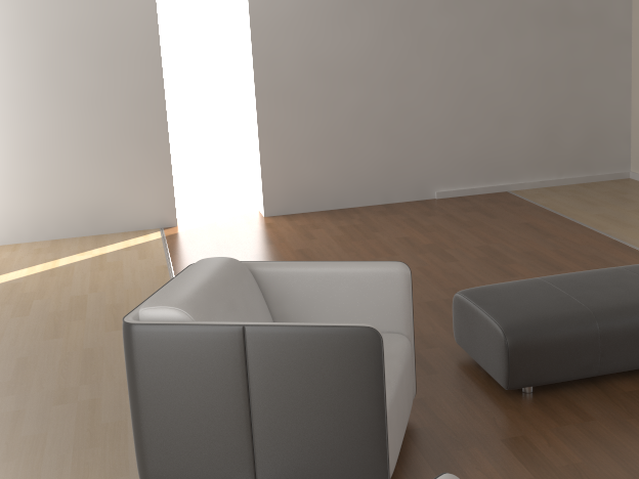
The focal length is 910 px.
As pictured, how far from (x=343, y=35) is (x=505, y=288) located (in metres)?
3.69

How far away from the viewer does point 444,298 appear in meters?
5.21

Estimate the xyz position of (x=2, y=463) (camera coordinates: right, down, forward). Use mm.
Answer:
(-1224, 863, 3652)

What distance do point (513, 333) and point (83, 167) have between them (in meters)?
4.39

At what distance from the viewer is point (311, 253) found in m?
6.34

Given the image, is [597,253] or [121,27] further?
[121,27]

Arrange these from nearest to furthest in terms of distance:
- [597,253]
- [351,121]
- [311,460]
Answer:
1. [311,460]
2. [597,253]
3. [351,121]

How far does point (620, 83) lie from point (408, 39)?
2.04 m

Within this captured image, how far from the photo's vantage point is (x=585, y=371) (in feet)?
12.6

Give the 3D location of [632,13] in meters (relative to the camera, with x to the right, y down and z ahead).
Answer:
(2.77, -2.00, 7.81)

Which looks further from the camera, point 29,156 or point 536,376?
point 29,156

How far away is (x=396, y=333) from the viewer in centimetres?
366

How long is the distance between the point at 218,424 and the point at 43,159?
4.48 m

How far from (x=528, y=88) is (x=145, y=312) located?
214 inches

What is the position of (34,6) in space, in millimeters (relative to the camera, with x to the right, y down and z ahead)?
(-2109, -1729, 6789)

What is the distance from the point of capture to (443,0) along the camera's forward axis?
7.43 metres

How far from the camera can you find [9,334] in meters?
5.12

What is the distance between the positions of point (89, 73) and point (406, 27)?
2.55 m

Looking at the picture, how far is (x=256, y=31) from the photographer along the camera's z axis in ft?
23.5

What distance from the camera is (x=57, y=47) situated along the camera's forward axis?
689cm

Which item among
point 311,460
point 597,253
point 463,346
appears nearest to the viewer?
point 311,460

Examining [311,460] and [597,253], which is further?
[597,253]

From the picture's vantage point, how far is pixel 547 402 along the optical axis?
3.80 metres
